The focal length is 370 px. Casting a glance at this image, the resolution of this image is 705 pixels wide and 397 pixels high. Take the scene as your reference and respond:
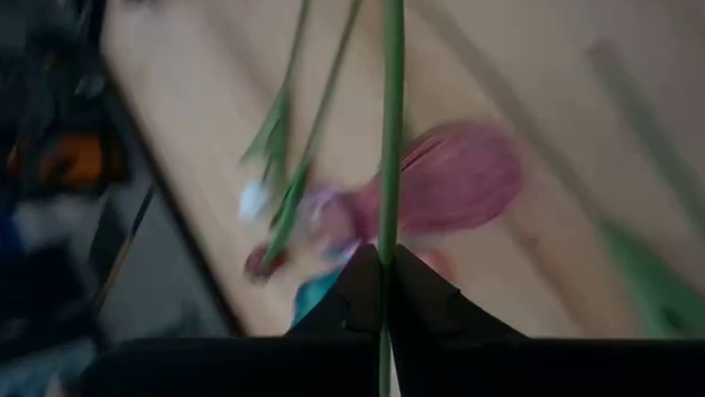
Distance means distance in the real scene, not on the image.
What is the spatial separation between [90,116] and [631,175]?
2.593m

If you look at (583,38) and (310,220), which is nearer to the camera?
(583,38)

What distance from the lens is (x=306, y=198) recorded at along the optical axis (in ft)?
1.194

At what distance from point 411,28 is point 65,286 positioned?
452.3cm

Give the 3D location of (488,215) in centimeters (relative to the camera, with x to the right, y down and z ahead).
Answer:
(9.1, 1.2, 24.8)

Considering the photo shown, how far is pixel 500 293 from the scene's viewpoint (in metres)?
0.259

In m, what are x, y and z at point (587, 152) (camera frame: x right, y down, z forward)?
(0.133, -0.026, 0.207)

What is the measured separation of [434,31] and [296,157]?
17.3cm

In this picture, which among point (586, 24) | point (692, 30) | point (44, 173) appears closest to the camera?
point (692, 30)

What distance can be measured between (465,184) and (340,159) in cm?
12.3

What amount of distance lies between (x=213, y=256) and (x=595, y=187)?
0.458m

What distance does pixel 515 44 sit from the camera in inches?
8.55

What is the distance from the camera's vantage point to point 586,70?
7.80 inches

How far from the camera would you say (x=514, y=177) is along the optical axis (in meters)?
0.235

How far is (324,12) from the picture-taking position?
0.300 meters

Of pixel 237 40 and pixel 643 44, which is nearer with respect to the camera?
pixel 643 44

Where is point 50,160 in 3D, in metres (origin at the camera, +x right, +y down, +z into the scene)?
(-1.931, -0.242, 2.373)

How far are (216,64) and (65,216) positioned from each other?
14.595 ft

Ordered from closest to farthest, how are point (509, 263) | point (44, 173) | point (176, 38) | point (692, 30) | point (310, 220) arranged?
point (692, 30), point (509, 263), point (310, 220), point (176, 38), point (44, 173)

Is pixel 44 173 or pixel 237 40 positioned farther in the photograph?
pixel 44 173

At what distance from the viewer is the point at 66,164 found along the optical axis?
241.7cm

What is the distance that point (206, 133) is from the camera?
0.454 metres

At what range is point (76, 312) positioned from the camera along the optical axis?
3492 millimetres
